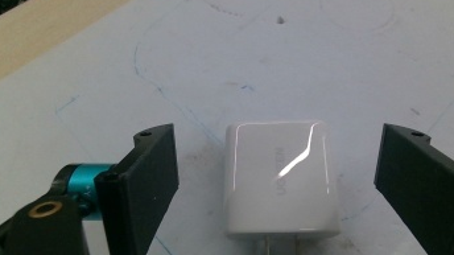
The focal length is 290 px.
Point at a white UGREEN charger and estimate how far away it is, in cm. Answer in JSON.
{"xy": [280, 205], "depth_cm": 11.4}
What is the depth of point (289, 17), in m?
0.192
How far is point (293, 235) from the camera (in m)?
0.112
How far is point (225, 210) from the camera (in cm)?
11.6
